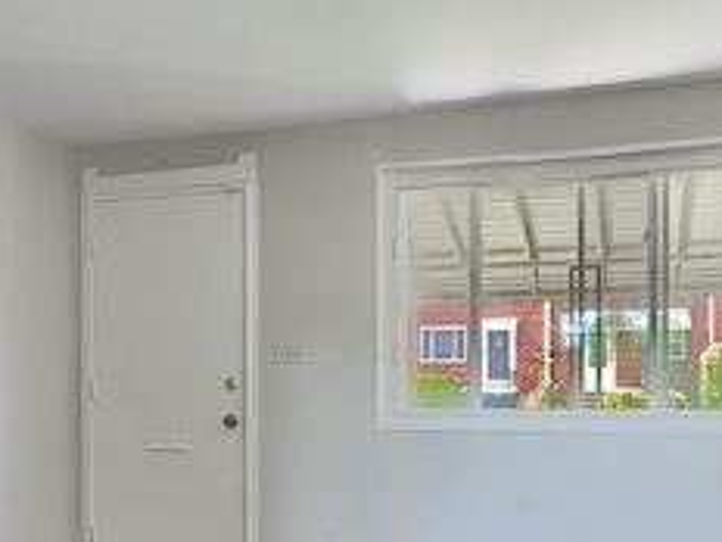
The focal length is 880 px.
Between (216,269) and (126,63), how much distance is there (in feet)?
4.04

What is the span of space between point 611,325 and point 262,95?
6.18 feet

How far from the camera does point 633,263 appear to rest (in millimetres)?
4050

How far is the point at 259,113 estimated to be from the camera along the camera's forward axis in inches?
169

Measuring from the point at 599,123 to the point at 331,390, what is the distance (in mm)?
1752

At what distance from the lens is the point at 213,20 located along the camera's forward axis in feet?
10.5

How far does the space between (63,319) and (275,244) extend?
3.99 ft

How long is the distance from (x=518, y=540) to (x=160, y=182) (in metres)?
2.53

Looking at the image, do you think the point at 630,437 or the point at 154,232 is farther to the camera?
the point at 154,232

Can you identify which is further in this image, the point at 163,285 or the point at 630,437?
the point at 163,285

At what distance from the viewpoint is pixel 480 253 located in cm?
428

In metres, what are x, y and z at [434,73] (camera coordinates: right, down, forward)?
(0.30, -0.80, 3.76)

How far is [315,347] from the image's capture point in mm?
4342

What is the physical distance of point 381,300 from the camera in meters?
4.29

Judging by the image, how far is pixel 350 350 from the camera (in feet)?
14.1

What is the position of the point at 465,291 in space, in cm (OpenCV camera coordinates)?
(50, 11, 428)

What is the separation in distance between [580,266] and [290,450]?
1649mm

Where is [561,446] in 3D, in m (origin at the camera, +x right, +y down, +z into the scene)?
(0.91, 0.81, 3.96)

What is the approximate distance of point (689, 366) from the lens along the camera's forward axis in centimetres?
392

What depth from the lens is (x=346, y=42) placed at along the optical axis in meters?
3.41
